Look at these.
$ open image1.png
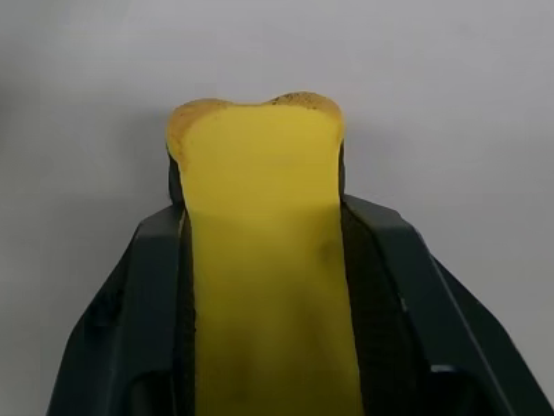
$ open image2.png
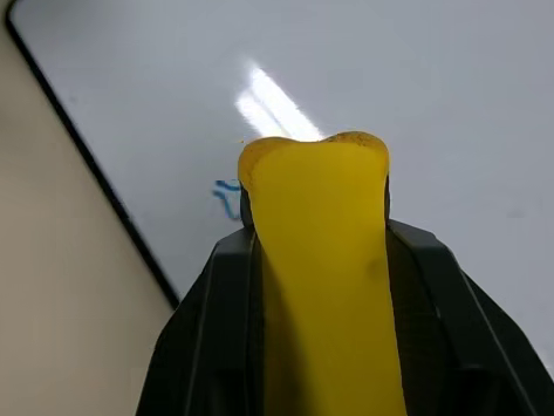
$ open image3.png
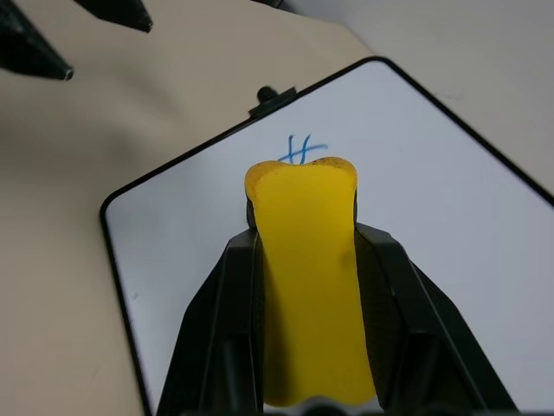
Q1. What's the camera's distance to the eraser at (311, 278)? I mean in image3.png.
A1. approximately 91 mm

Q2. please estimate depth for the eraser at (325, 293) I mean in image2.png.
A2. approximately 89 mm

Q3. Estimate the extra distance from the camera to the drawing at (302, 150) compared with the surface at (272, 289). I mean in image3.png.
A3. approximately 108 mm

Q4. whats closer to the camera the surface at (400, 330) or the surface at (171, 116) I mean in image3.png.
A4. the surface at (400, 330)

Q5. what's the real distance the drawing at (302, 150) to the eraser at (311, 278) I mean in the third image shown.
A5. approximately 119 mm

